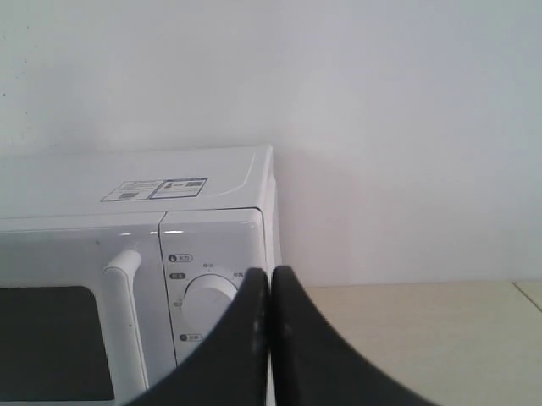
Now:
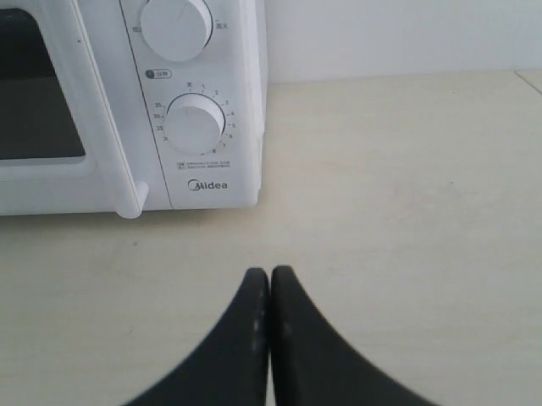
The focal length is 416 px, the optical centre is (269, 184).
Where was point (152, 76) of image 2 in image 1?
[185, 339]
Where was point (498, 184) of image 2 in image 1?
out of view
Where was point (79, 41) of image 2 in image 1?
[130, 326]
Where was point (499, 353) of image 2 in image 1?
out of view
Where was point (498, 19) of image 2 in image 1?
[488, 238]
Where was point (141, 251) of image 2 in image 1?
out of view
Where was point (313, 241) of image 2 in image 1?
out of view
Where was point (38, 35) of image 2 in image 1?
[95, 311]
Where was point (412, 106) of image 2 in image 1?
[420, 322]
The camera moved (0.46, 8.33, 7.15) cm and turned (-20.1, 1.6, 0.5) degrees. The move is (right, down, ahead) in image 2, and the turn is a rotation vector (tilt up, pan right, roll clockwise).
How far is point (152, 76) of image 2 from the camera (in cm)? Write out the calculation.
Match in image 1: (185, 339)
Lens distortion: small
Without the rotation = (185, 339) rotated by (20.1, -1.6, -0.5) degrees = (179, 188)
Disparity in y = 188 − 76 = 112 px
Pixels from centre = 188 − 184 = 4 px
Depth = (focal length × move down − pixels from centre × move ahead) / disparity = (416 × 8.33 − 4 × 7.15) / 112 = (3465.28 − 28.6) / 112 = 3436.68 / 112 = 30.7 cm
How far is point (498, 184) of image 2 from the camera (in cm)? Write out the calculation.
Match in image 1: out of view, so can't triangulate
Estimated depth ≈ 43.0 cm
